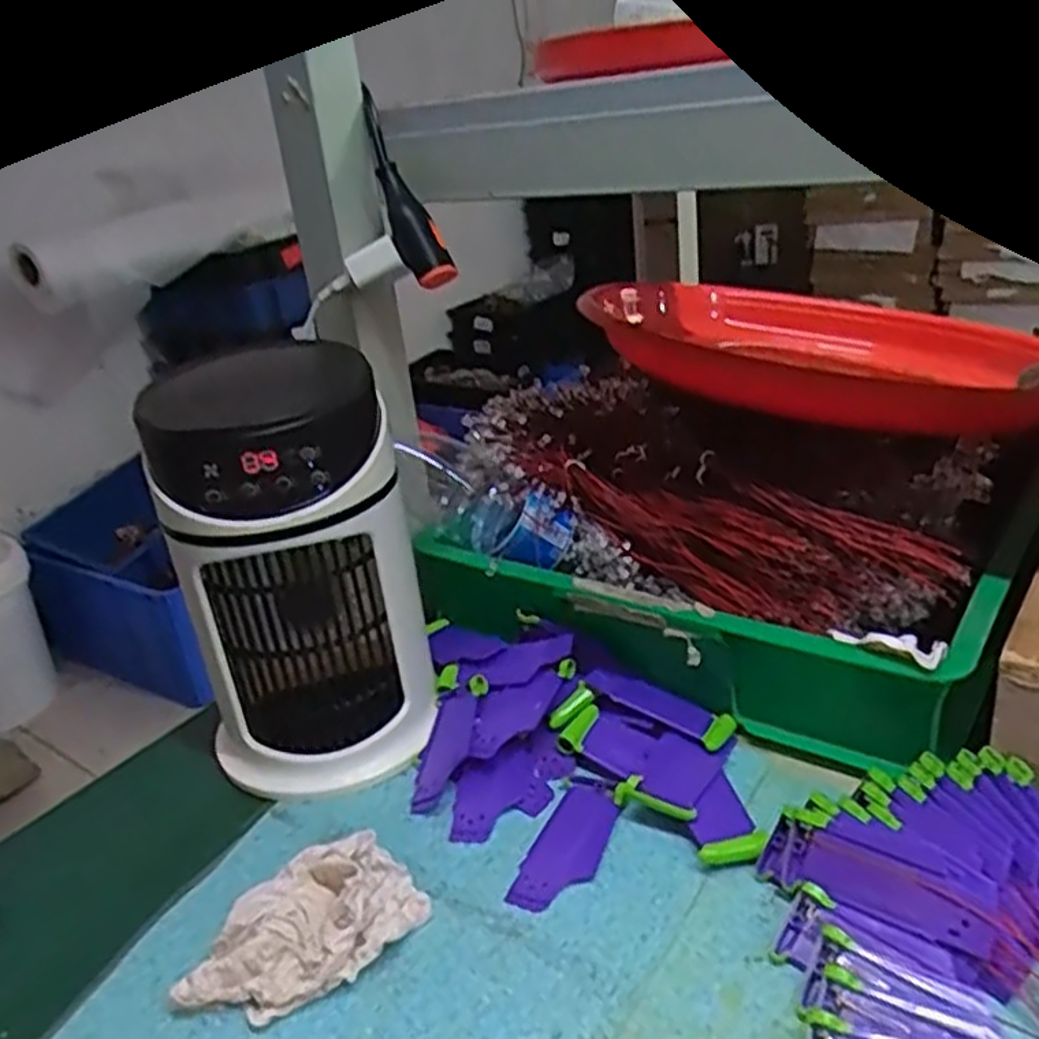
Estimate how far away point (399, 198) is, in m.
0.515
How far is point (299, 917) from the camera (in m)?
0.407
